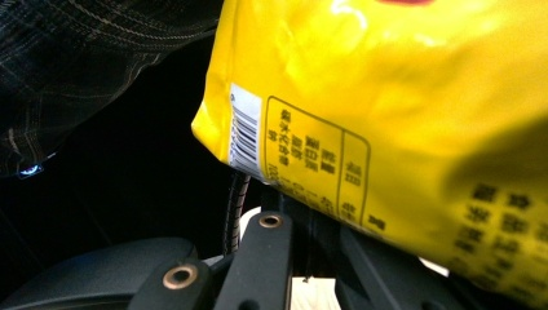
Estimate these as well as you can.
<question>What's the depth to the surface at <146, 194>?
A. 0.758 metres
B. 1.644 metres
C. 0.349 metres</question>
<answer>A</answer>
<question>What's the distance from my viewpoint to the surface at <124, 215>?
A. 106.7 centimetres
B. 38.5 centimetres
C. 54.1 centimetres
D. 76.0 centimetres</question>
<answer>D</answer>
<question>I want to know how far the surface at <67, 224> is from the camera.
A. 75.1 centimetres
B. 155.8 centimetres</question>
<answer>A</answer>
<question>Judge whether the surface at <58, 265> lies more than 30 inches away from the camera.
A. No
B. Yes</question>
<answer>A</answer>
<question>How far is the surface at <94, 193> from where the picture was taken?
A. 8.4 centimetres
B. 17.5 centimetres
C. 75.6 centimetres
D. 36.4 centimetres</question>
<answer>C</answer>
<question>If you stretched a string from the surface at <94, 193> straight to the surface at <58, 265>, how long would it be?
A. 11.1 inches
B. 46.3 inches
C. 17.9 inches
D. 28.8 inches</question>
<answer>C</answer>
